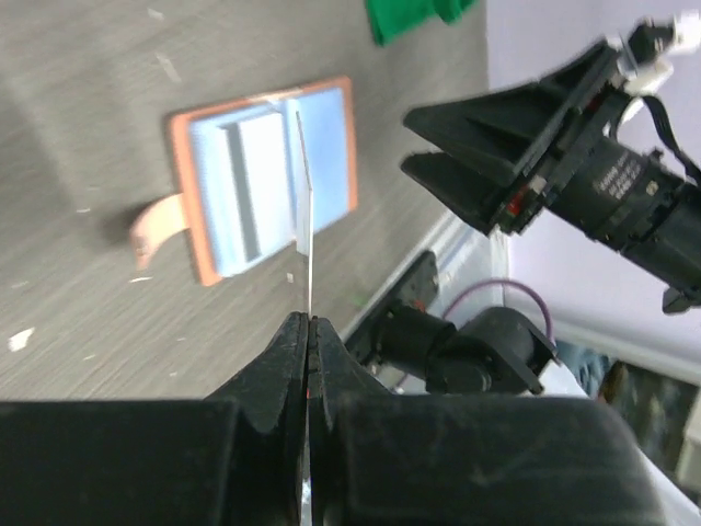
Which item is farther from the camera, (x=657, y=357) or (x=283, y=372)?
(x=657, y=357)

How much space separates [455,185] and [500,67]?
273mm

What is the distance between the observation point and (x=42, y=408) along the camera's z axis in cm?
3.2

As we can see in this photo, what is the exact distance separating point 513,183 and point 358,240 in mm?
154

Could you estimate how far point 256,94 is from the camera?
0.947 feet

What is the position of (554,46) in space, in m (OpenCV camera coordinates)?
(0.210, -0.223, 0.504)

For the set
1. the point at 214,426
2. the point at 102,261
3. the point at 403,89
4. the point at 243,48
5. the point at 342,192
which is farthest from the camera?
the point at 403,89

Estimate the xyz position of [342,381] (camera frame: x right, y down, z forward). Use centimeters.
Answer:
(-0.2, 2.3, 9.1)

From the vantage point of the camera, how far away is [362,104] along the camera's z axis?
37.5cm

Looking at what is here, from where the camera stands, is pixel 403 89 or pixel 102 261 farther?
pixel 403 89

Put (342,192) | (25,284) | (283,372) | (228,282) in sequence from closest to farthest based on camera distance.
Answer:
(283,372)
(25,284)
(228,282)
(342,192)

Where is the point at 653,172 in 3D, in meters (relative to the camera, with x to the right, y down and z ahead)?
(0.175, -0.052, 0.287)

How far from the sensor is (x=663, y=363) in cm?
67.2

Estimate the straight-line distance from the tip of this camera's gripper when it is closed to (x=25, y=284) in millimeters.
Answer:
148

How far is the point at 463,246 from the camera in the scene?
1.964 feet

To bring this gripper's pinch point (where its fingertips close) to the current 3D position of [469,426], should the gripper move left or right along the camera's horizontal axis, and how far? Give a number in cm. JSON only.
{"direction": "right", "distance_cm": 2.3}

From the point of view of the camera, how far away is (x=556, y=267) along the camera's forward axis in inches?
27.27

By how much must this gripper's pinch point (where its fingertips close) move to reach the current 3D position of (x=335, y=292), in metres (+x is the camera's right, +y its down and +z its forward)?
(0.001, 0.006, 0.260)

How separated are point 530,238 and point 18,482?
2.348ft

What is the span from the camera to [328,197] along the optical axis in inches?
13.86

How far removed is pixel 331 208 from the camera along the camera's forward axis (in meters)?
0.358

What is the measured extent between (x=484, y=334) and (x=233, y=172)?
0.245m

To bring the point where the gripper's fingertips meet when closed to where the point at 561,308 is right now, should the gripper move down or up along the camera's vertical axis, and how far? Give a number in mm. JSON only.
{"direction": "down", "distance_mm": 49}

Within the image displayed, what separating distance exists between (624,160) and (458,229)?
0.948 ft

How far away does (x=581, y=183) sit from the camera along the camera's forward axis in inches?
11.53

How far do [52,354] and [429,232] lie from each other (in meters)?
0.389

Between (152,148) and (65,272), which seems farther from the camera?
(152,148)
